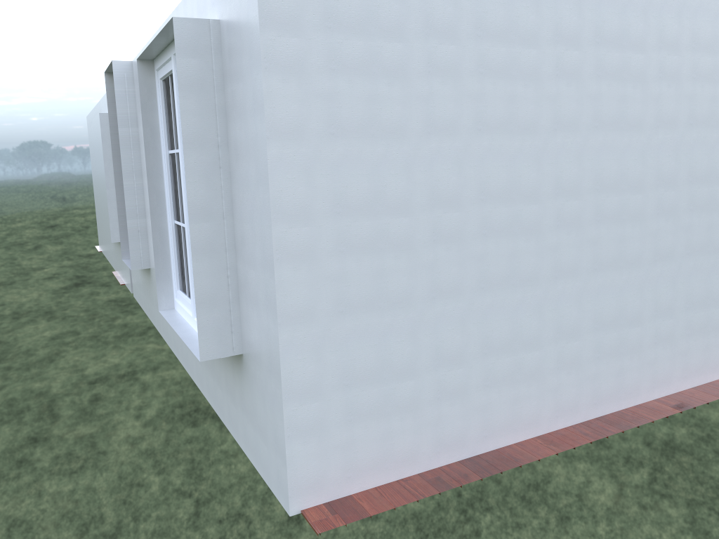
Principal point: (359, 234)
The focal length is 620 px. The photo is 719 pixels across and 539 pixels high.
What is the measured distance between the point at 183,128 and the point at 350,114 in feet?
3.28

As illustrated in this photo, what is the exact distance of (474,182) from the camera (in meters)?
3.62

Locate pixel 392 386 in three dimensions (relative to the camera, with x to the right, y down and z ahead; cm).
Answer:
(19, 85, 350)

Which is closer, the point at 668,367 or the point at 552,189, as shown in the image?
the point at 552,189

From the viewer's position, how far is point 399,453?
3565mm

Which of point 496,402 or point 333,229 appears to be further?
point 496,402

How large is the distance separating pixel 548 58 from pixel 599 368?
6.89 ft

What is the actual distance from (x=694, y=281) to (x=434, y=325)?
90.5 inches

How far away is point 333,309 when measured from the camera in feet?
10.8

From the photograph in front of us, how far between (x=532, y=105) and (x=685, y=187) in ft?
5.05

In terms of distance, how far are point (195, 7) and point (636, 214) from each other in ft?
10.7

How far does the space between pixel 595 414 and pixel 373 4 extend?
3065mm

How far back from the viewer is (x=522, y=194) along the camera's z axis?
12.4 feet

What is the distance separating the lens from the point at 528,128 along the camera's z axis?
3.77m

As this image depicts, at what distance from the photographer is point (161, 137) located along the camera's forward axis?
4.88m

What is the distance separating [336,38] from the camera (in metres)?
3.15

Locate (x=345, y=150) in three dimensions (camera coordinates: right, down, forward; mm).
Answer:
(-71, -438, 3232)

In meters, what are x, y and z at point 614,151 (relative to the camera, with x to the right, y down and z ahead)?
(1.69, -0.55, 4.12)

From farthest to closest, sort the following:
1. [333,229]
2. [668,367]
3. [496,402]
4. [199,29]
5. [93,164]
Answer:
[93,164] → [668,367] → [496,402] → [199,29] → [333,229]

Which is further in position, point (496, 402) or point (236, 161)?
point (496, 402)

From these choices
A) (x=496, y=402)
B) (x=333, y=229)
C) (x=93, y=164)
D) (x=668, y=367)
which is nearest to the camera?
(x=333, y=229)

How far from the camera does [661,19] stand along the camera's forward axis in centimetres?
420

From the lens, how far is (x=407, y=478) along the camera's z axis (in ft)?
11.8
